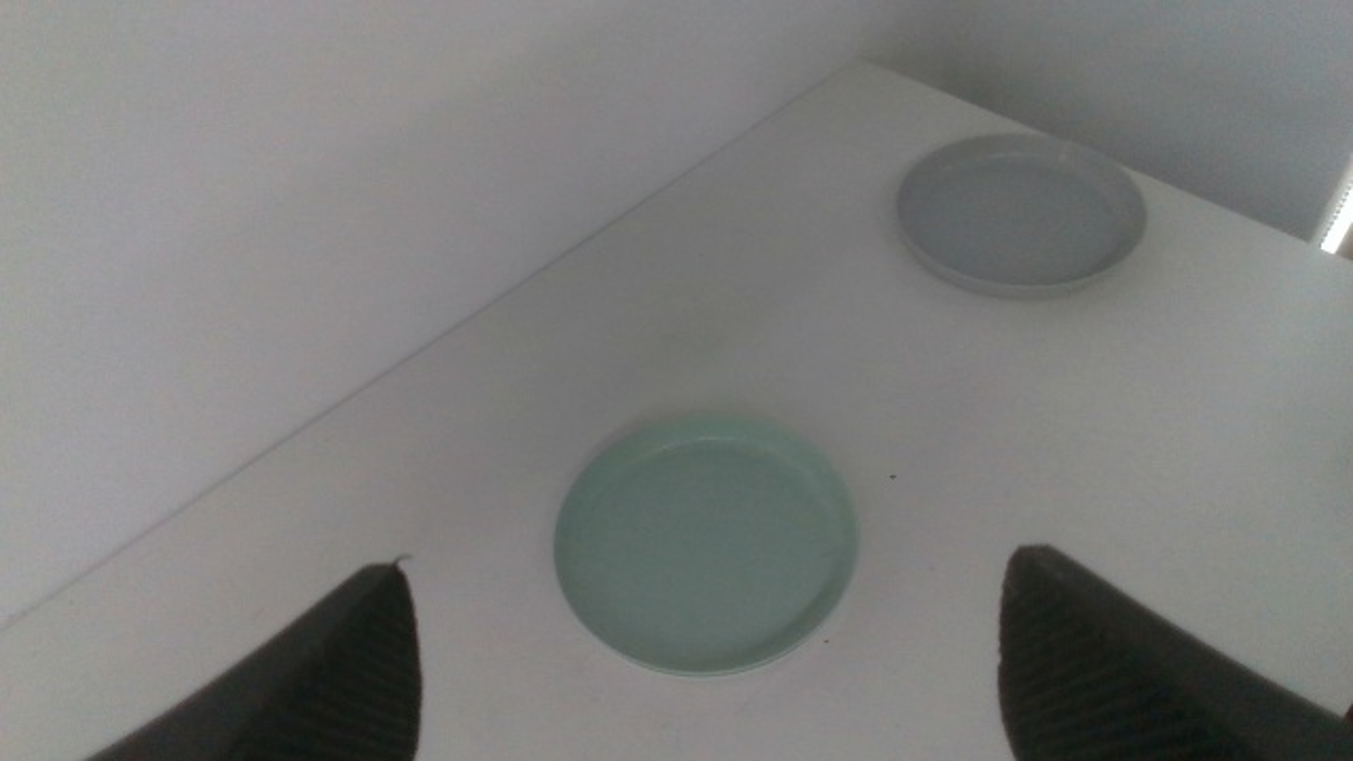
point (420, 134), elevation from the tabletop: 17.0 centimeters
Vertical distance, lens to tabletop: 52.1 centimeters
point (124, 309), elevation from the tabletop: 16.9 centimeters
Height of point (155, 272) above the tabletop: 17.9 centimeters
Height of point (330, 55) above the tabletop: 24.7 centimeters
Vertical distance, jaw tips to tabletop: 41.1 centimeters
